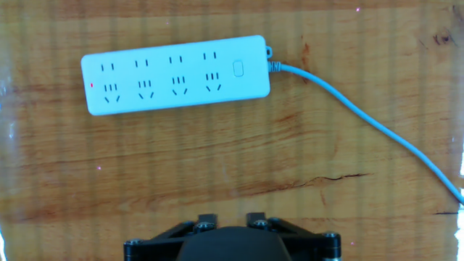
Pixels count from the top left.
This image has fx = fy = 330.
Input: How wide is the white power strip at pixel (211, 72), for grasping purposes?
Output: About 7.4 cm.
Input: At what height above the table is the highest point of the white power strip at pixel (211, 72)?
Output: About 2.9 cm.
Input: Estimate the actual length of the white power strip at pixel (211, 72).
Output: About 22.7 cm.
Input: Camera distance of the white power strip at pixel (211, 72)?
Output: About 40.3 cm.
